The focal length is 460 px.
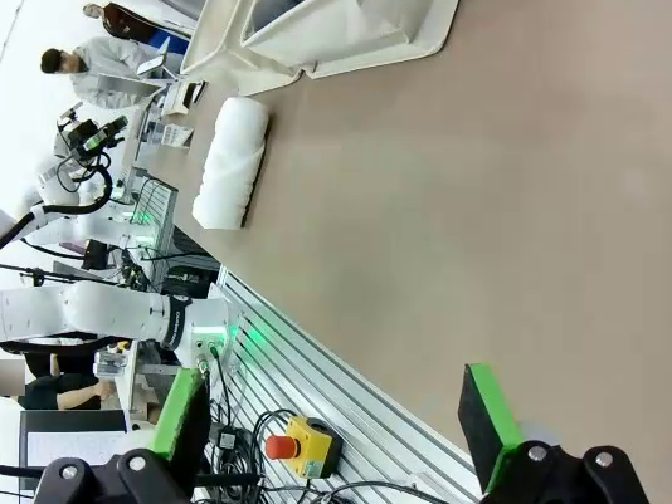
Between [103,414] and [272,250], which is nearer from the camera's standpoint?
[272,250]

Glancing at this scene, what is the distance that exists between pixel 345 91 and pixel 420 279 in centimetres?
28.3

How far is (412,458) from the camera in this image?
0.533 m

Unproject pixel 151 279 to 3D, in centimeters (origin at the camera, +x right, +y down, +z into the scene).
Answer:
(-84.6, 12.4, 198.0)

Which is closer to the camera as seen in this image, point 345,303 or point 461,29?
point 461,29

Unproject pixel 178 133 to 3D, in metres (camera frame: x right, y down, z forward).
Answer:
(-0.766, -0.575, 2.080)

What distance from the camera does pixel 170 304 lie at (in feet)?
3.237

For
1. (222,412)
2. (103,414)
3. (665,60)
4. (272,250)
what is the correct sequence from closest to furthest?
(665,60), (272,250), (222,412), (103,414)

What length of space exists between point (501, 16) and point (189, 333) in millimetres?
896

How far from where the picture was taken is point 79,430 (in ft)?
3.683

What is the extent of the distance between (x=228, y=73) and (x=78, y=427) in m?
1.076

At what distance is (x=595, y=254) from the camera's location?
0.258 meters

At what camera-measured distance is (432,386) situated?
349 millimetres

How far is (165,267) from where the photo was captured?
200.4cm

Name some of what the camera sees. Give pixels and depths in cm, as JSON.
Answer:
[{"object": "yellow emergency-stop box", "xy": [300, 443], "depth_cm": 64.1}, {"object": "white towel", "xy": [230, 161], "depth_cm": 68.2}]

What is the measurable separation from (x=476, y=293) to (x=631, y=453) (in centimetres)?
16.6

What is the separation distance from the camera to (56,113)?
440.3cm

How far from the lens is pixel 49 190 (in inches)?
37.79
